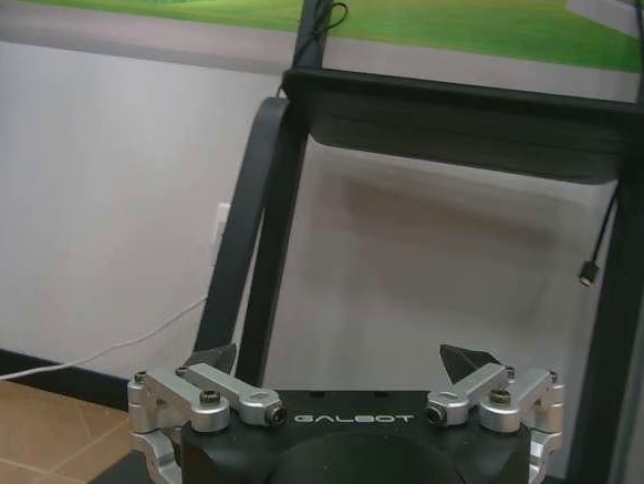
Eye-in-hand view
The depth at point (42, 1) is 89.4 centimetres.
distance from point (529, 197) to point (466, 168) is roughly 12.0 centimetres
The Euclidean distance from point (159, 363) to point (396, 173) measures 58.1 centimetres.
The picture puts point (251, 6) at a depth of 83.8 centimetres.
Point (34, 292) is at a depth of 87.6 centimetres.
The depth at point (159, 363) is 83.6 centimetres.
